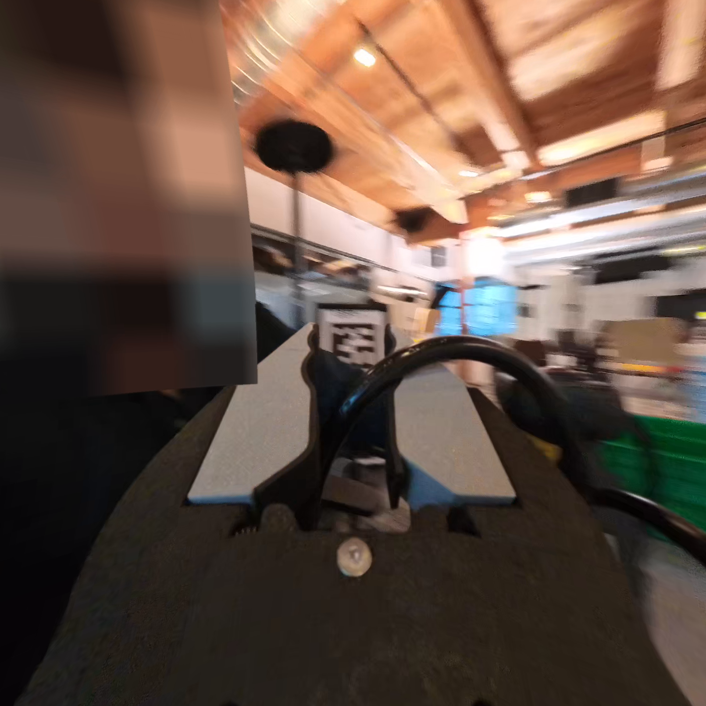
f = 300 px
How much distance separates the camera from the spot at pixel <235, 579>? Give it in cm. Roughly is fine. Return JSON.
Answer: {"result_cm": 5}
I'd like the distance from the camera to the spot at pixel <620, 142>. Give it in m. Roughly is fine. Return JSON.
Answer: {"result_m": 3.49}
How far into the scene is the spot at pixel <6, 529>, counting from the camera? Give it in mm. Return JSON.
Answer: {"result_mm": 214}
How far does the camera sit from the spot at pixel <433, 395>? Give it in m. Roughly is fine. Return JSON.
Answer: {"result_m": 0.09}
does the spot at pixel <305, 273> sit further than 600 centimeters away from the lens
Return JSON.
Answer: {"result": false}
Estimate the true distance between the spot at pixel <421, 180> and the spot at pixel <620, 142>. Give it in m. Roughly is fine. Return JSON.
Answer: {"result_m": 2.29}
